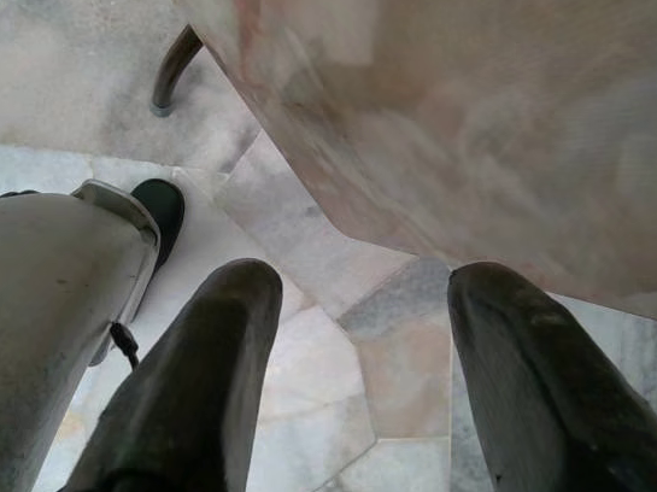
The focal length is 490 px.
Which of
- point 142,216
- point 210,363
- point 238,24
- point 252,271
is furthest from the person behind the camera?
point 142,216

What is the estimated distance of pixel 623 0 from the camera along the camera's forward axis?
76mm

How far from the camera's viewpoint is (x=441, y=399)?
705mm

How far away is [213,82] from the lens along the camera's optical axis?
0.562 meters

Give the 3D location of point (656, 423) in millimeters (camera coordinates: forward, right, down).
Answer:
(61, 42, 23)

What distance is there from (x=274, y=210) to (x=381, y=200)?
0.377 m

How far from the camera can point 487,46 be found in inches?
4.17

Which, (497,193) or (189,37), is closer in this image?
(497,193)

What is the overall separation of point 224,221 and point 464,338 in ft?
1.719

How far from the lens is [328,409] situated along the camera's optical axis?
2.197 ft

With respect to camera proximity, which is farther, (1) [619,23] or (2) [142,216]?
(2) [142,216]

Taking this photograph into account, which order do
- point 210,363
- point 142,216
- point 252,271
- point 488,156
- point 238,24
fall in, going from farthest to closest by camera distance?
1. point 142,216
2. point 238,24
3. point 488,156
4. point 252,271
5. point 210,363

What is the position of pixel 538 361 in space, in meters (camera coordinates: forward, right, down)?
(0.066, 0.029, 0.016)

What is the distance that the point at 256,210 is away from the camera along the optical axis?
0.601m

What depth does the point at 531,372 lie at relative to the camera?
0.066m

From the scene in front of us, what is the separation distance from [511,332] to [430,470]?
0.738 m

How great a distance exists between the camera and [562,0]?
0.084m

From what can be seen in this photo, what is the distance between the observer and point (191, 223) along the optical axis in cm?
58.8

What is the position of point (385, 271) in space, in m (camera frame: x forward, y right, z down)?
(0.654, 0.076, 0.036)

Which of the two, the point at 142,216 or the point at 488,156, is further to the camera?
the point at 142,216

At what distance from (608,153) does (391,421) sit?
0.654 m

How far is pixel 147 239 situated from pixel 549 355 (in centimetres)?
29.0

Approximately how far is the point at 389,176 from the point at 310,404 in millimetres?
521
